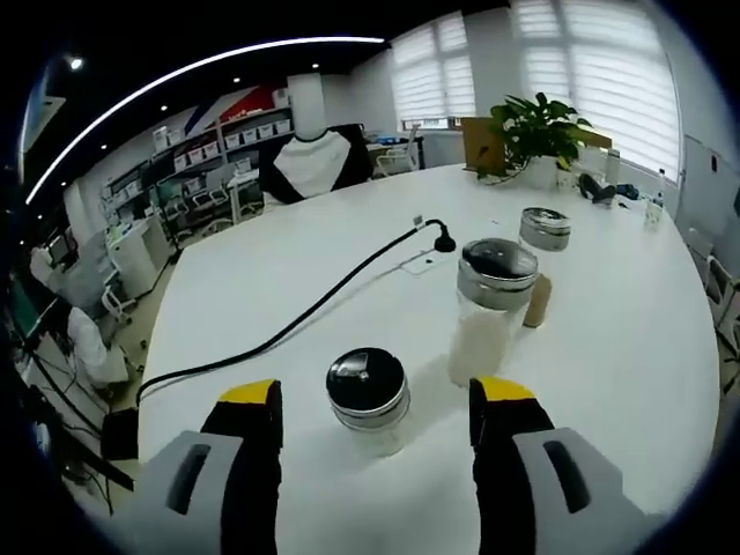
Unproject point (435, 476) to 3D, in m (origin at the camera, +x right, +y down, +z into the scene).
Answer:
(0.041, 0.147, 0.129)

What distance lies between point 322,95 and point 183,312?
197.62 inches

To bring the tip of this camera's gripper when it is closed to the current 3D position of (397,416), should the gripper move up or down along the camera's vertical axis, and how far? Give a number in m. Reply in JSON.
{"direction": "down", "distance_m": 0.025}

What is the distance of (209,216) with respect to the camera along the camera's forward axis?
3.21 m

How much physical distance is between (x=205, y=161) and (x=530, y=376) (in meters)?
4.88

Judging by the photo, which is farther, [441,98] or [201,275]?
[441,98]

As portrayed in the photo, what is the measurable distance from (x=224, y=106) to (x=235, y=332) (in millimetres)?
4973

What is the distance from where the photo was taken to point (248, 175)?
7.913 feet

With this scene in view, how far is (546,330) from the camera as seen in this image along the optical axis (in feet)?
0.74

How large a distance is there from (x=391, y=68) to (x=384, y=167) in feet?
8.03

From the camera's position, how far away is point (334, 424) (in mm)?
176

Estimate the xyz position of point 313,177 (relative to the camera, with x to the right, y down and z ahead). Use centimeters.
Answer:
(-25.5, -38.7, 88.4)

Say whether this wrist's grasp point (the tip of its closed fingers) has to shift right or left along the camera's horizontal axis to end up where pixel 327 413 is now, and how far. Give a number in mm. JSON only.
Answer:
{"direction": "left", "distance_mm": 42}

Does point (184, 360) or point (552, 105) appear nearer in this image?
point (184, 360)

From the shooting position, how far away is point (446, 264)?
361mm

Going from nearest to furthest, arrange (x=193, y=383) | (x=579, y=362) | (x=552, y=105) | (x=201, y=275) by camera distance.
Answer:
1. (x=579, y=362)
2. (x=193, y=383)
3. (x=201, y=275)
4. (x=552, y=105)

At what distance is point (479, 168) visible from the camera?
28.91 inches

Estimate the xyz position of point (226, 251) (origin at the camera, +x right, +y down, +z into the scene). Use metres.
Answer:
(-0.385, -0.061, 0.527)

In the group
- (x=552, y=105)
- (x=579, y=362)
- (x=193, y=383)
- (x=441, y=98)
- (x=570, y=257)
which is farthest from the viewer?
(x=441, y=98)

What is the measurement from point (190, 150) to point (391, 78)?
373.7 centimetres

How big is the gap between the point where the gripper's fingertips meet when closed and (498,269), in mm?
91

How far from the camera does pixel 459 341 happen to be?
17.2 centimetres

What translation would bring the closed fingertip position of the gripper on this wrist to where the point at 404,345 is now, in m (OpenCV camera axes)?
(0.029, 0.022, 0.120)

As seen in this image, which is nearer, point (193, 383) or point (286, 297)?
point (193, 383)

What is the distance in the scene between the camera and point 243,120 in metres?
3.26

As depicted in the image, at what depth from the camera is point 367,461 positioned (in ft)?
0.48

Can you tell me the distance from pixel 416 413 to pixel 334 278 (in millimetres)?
237
